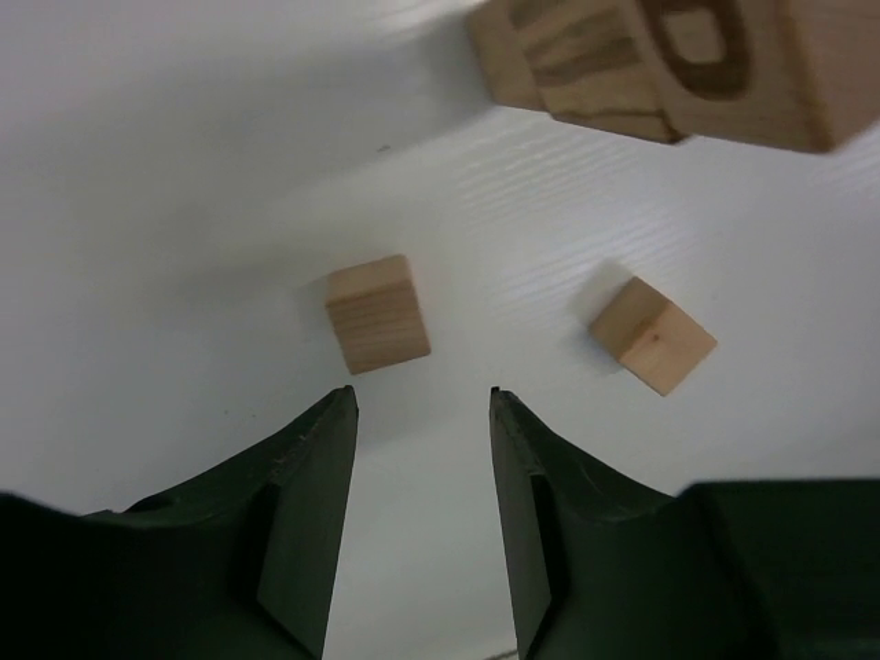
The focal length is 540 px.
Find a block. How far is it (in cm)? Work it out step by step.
Pixel: (642, 329)
Opposite edges: (611, 302), (691, 370)
Size in the image = √((691 − 611)² + (370 − 302)²) = 105 px
Physical size ≈ 4.0 cm
Depth = focal length × physical size ÷ size in the image = 540 × 4.0 ÷ 105 = 20.6 cm
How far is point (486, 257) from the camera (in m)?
0.209
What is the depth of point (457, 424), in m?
0.239
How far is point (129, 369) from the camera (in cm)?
20.8
